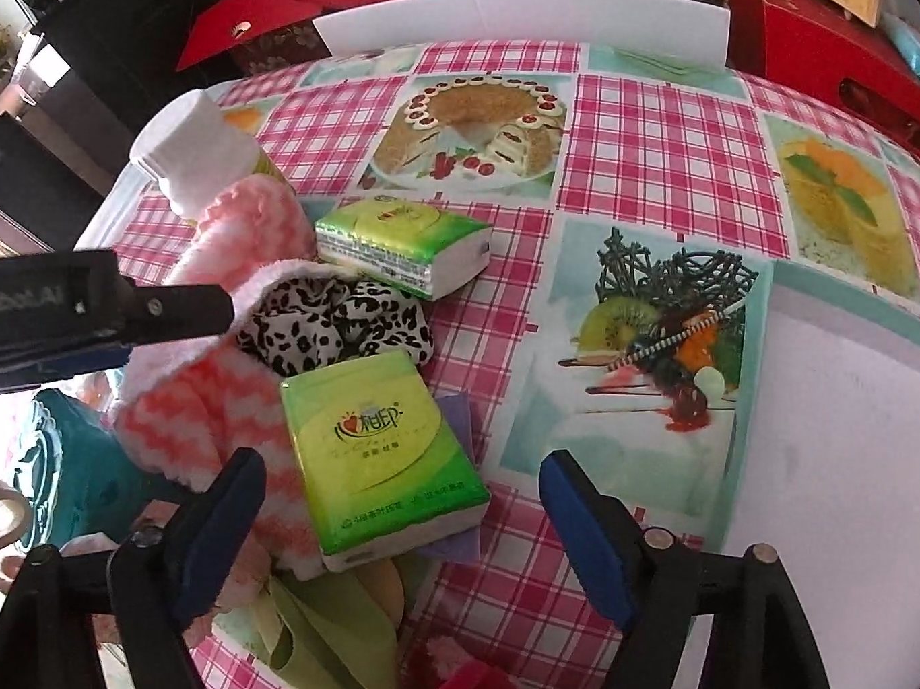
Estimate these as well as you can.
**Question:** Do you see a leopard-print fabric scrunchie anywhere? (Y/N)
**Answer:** Y.

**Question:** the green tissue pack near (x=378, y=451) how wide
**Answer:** 0.045 meters.

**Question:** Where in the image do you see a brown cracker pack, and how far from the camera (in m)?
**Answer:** I can't spot any brown cracker pack.

